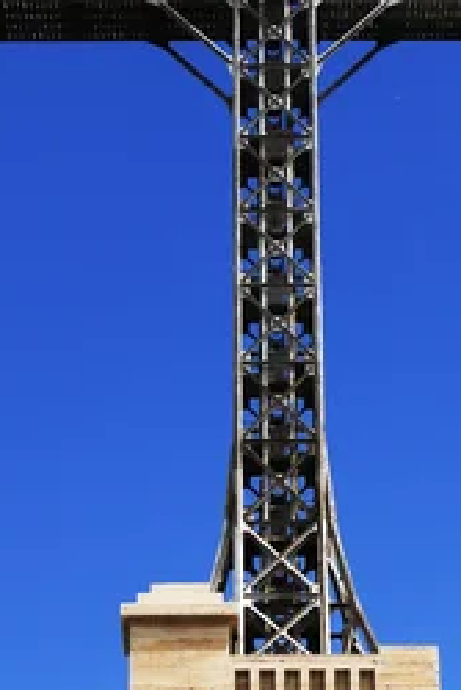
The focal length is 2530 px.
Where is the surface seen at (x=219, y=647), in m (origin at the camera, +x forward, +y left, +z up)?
(46.84, 0.20, -5.58)

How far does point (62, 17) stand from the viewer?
5519cm

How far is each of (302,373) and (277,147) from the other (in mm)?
5007

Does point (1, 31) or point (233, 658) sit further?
point (1, 31)

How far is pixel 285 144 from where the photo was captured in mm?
52947

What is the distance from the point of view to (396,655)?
46.7m

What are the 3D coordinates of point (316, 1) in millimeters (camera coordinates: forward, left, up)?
(54302, -1835, 7370)

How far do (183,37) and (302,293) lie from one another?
23.0 feet

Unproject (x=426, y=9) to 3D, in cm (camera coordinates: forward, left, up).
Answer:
(5525, -428, 732)

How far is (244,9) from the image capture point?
5421 centimetres

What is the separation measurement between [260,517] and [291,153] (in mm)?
7856

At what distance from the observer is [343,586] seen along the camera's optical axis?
4938 centimetres

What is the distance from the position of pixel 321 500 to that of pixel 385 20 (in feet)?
38.0

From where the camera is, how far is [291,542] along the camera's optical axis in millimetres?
50026

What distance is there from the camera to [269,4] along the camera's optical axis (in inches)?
2142

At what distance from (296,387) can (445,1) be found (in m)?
9.79

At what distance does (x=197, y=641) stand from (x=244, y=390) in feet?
20.7

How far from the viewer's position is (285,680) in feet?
153

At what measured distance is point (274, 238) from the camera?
5243cm
